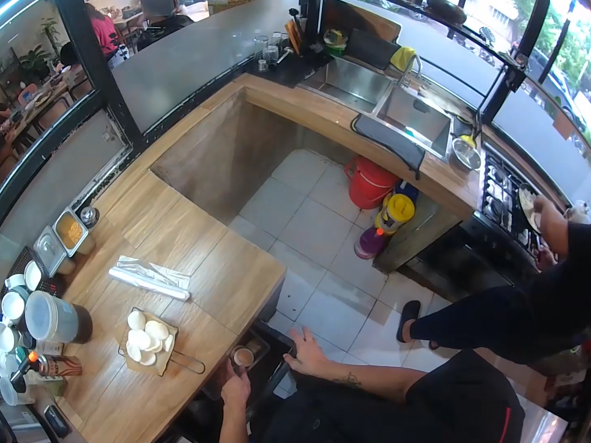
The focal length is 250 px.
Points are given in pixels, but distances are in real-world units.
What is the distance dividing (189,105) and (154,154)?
26.1 cm

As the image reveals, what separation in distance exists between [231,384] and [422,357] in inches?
53.79

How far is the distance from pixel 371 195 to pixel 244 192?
844mm

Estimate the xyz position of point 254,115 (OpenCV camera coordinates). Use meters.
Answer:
(-0.214, -0.569, 1.262)

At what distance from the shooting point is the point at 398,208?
4.478ft

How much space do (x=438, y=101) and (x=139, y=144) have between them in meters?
1.502

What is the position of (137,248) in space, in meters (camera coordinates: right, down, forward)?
(-0.476, 0.085, 0.656)

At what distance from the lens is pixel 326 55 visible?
3.984 feet

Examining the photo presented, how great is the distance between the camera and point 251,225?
5.505 feet

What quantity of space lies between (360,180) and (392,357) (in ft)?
3.872

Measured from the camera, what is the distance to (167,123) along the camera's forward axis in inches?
33.13

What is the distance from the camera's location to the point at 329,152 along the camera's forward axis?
76.49 inches

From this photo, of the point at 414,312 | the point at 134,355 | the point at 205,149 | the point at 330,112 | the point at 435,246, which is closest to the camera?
the point at 134,355

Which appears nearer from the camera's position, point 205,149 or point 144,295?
point 144,295

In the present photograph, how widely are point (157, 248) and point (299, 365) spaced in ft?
1.725

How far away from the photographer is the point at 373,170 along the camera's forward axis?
145.9 centimetres

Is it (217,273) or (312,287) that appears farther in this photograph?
(312,287)

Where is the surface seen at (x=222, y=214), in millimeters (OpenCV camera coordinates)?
(-452, -44, 1533)

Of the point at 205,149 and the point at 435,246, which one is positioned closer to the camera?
the point at 205,149

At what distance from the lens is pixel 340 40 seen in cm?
115.4

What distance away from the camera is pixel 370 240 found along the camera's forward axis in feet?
5.006

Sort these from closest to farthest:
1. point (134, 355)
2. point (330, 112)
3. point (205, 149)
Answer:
point (134, 355)
point (330, 112)
point (205, 149)

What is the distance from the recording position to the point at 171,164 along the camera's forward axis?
898mm
